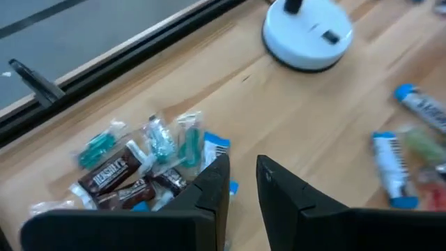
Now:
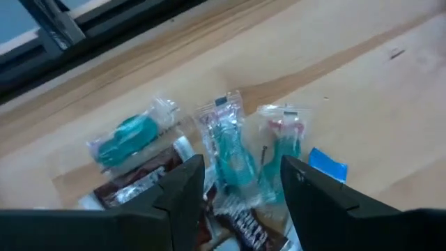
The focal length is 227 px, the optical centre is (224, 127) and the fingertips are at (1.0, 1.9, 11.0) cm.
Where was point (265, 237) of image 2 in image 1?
[184, 182]
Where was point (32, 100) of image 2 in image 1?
[30, 137]
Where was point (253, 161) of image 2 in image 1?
[174, 146]
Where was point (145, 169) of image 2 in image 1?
[110, 161]
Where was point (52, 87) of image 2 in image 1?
[43, 127]
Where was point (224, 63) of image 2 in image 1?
[153, 97]
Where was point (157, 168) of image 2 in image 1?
[117, 159]
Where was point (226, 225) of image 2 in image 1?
[162, 182]
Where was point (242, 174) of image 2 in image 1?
[169, 153]
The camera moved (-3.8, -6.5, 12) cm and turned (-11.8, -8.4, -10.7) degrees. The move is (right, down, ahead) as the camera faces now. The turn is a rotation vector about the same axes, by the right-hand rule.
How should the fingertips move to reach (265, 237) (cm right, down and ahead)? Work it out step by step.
Same point in image 1: (184, 182)
Lens distortion: small
Corrected for the turn = (184, 182) rotated by (11.8, 8.4, 10.7) degrees = (213, 129)
Disparity in y = 129 - 237 = -108 px
Pixels from centre = 129 - 127 = 2 px
Depth = (focal length · move down - pixels from centre · move ahead) / disparity = (227 · (-6.5) - 2 · 12) / (-108) = (-1475.5 - 24) / (-108) = -1499.5 / (-108) = 13.9 cm
Right of the camera = (x - centre x) · depth / focal length = (265 - 224) · 13.9 / 227 = 2.5 cm
Down from the camera = (y - centre y) · depth / focal length = (237 - 127) · 13.9 / 227 = 6.7 cm
Offset = (right, down, depth) - fingertips = (2.5, 6.7, 13.9) - (1.0, 1.9, 11.0) = (1.5, 4.8, 2.9) cm
Would closing now pinch that exact spot? no
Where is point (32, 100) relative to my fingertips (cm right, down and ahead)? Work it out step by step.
Same point in image 1: (30, 137)
Lens distortion: small
Corrected for the turn = (30, 137) rotated by (11.8, 8.4, 10.7) degrees = (83, 61)
Disparity in x = 83 - 32 = 51 px
Pixels from centre = 83 - 224 = -141 px
Depth = (focal length · move right - pixels from centre · move ahead) / disparity = (227 · (-3.8) - (-141) · 12) / 51 = (-862.6 - (-1692)) / 51 = 829.4 / 51 = 16.3 cm
Right of the camera ≈ -14.1 cm
Down from the camera ≈ -2.0 cm
Offset = (right, down, depth) - fingertips = (-14.1, -2.0, 16.3) - (1.0, 1.9, 11.0) = (-15.1, -3.9, 5.3) cm
Would closing now pinch that exact spot? no
